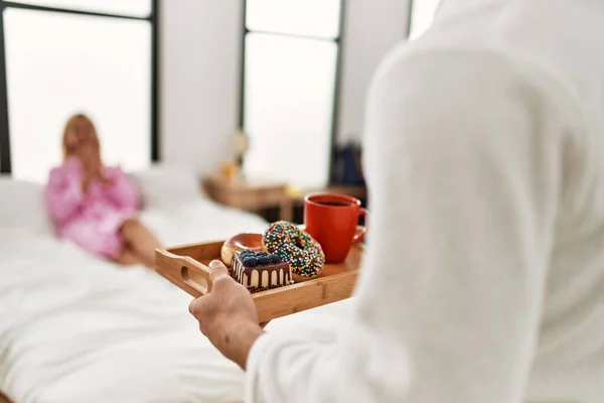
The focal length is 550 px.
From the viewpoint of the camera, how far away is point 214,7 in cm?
383

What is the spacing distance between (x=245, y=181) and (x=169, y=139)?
0.60m

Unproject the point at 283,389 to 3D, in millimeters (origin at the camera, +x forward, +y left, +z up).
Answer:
(568, 19, -194)

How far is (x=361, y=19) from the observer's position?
4609mm

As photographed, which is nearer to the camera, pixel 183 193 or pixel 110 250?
pixel 110 250

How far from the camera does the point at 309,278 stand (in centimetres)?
90

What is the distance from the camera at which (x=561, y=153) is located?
1.53 ft

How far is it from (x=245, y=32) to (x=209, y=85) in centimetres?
46

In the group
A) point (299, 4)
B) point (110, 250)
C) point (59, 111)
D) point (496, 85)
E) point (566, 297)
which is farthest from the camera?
point (299, 4)

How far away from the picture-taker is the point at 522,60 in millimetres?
464

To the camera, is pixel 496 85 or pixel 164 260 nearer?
pixel 496 85

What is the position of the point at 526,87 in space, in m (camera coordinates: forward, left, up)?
(0.46, -0.19, 0.09)

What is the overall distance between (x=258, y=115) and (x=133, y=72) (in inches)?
39.1

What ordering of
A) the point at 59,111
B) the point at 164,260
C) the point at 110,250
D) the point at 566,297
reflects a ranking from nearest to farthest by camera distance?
the point at 566,297 → the point at 164,260 → the point at 110,250 → the point at 59,111

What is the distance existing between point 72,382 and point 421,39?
4.49 ft

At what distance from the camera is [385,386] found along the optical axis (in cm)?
48

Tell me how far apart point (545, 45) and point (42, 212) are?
2903mm

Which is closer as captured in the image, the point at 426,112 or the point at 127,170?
the point at 426,112

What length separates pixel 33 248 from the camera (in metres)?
2.52

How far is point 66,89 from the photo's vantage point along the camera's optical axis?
11.1 ft

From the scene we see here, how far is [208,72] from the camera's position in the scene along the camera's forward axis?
3906 mm

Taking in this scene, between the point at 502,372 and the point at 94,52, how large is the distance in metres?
3.50

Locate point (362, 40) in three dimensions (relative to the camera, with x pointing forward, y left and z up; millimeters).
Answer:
(4648, -515, 1358)
